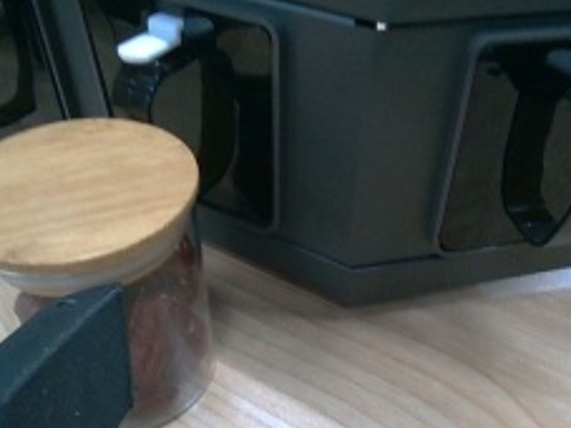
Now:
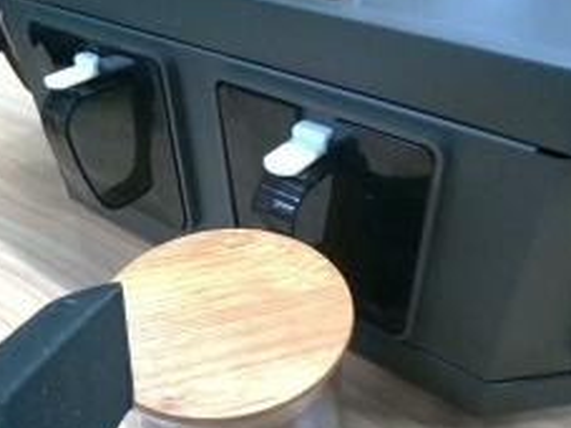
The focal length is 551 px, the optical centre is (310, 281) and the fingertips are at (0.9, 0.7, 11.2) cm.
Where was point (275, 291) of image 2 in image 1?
[126, 166]
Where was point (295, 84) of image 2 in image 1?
out of view
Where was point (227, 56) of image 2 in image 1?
out of view
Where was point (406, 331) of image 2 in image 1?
[274, 223]
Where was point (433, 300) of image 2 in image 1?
[292, 188]
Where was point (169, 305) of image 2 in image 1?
[23, 180]
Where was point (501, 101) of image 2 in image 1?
out of view
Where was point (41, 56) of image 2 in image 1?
out of view
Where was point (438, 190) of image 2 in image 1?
[279, 71]
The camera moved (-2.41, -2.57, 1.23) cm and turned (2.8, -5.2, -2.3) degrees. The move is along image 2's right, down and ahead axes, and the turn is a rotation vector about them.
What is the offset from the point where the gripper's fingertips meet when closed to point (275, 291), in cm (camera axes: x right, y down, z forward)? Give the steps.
In image 1: (126, 166)
Lens distortion: small
Corrected for the turn = (126, 166) rotated by (-2.8, 5.2, 2.3) degrees = (185, 190)
Parallax in y = 190 − 291 = -101 px
Pixels from centre = 190 − 281 = -91 px
Depth = (focal length × move down − pixels from centre × move ahead) ÷ parallax = (551 × (-2.57) − (-91) × 1.23) ÷ (-101) = (-1416.07 − (-111.93)) ÷ (-101) = -1304.14 ÷ (-101) = 12.9 cm
Right of the camera = (x − centre x) × depth ÷ focal length = (275 − 310) × 12.9 ÷ 551 = -0.8 cm
Down from the camera = (y − centre y) × depth ÷ focal length = (291 − 281) × 12.9 ÷ 551 = 0.2 cm
From the fingertips = (right, down, depth) − fingertips = (-0.8, 0.2, 12.9) − (0.9, 0.7, 11.2) = (-1.7, -0.5, 1.7) cm
Would the fingertips close on that exact spot? no
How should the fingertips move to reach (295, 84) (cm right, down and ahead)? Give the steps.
In image 1: out of view, so can't triangulate
Depth by eye ≈ 14.7 cm
Right of the camera = (x − centre x) × depth ÷ focal length = (295 − 310) × 14.7 ÷ 551 = -0.4 cm
Down from the camera = (y − centre y) × depth ÷ focal length = (84 − 281) × 14.7 ÷ 551 = -5.3 cm
From the fingertips = (right, down, depth) − fingertips = (-0.4, -5.3, 14.7) − (0.9, 0.7, 11.2) = (-1.3, -6.0, 3.5) cm
Would the fingertips close on that exact spot? no
